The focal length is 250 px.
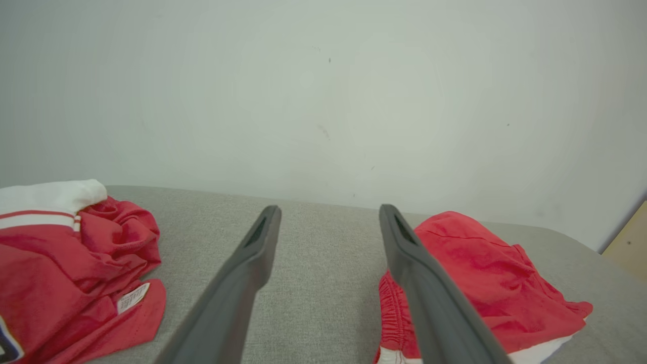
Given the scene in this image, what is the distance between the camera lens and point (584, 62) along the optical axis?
25.48 inches

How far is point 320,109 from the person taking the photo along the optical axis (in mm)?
591

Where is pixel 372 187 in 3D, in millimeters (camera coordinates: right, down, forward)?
(144, 34, 707)

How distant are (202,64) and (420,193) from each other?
25.64 inches

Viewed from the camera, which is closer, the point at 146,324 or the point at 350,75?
the point at 146,324

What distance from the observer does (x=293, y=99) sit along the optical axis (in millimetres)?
573

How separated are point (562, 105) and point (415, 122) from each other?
1.522ft

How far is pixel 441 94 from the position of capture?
0.625 m

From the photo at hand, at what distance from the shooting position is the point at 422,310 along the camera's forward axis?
63 mm

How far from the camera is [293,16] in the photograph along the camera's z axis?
19.99 inches

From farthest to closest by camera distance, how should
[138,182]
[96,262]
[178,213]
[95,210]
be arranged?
[138,182]
[178,213]
[95,210]
[96,262]

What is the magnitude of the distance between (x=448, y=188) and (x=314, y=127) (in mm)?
454

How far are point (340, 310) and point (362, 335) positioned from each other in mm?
27

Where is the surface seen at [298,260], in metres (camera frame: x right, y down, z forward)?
(-0.024, 0.091, 0.270)

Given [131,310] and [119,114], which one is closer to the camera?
[131,310]

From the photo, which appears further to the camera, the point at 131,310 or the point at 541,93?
the point at 541,93

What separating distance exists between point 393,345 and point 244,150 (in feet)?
1.717

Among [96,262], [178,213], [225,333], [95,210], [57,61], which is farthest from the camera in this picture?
[57,61]

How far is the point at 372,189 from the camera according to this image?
71.0cm

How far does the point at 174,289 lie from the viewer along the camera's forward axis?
0.209 m

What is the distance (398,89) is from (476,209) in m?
0.493

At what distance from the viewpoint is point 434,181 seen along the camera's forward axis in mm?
733

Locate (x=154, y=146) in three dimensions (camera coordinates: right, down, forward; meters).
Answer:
(-0.377, -0.066, 0.564)
